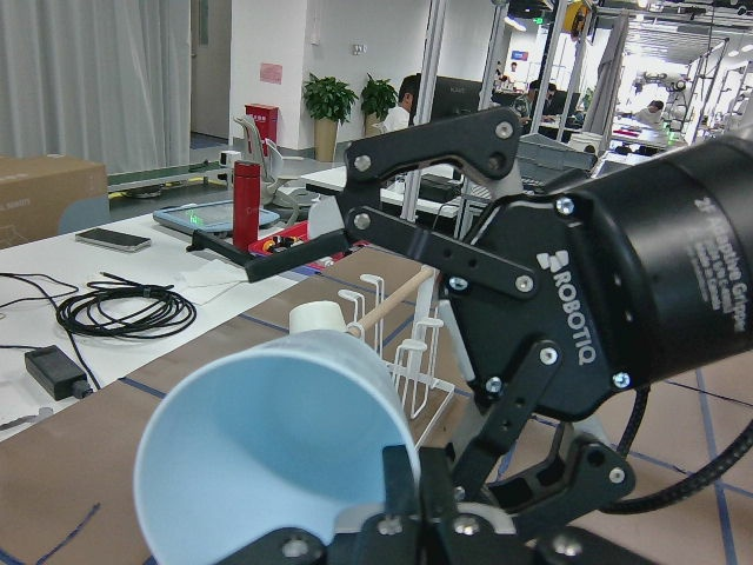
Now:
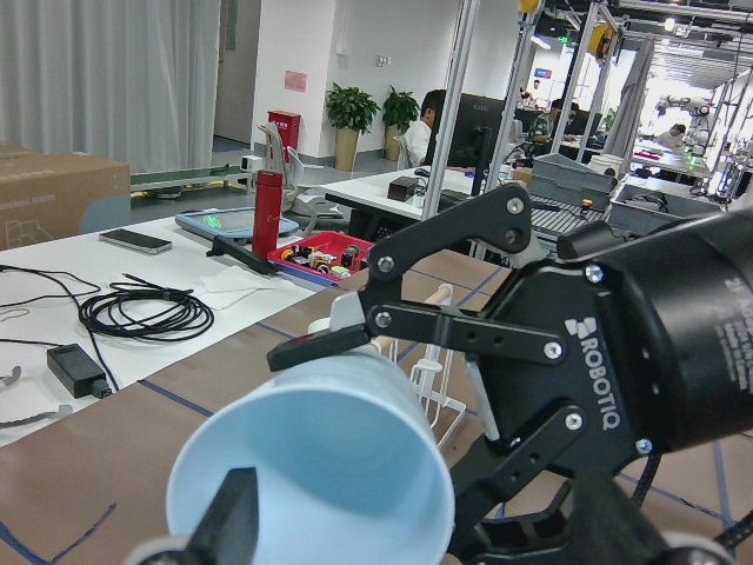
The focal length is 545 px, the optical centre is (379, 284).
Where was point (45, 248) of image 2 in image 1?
[20, 251]
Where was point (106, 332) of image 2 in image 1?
[85, 332]
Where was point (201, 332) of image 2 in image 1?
[184, 327]
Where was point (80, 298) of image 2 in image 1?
[58, 299]
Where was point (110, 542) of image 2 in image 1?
[94, 542]
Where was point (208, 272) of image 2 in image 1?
[189, 267]
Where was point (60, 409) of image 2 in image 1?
[40, 411]
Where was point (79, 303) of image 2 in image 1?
[57, 304]
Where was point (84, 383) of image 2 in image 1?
[64, 384]
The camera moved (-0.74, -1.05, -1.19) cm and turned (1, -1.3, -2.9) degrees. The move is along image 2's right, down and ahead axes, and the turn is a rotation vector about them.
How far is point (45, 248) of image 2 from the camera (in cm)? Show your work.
In image 1: (20, 251)
Lens distortion: small
With the camera's turn undone = (20, 251) rotated by (-1, 1.3, 2.9) degrees = (40, 243)
Shift in x = 40 - 45 = -5 px, too small to triangulate
Estimated depth ≈ 124.1 cm
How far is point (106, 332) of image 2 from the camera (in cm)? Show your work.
In image 1: (85, 332)
Lens distortion: small
With the camera's turn undone = (85, 332) rotated by (-1, 1.3, 2.9) degrees = (98, 326)
Shift in x = 98 - 106 = -8 px, too small to triangulate
Estimated depth ≈ 94.8 cm
